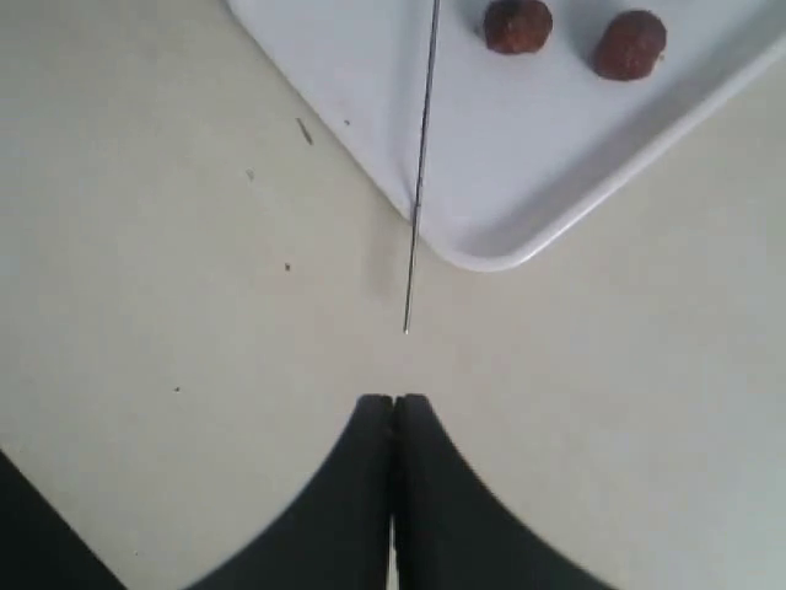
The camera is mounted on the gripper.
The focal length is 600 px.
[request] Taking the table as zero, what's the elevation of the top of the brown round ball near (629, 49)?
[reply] It reaches 2.3 cm.
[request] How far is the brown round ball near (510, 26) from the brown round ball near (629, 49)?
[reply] Looks like 4.7 cm.
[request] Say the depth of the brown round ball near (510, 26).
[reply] Its depth is about 24.2 cm.
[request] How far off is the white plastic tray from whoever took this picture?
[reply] Approximately 26.3 cm.
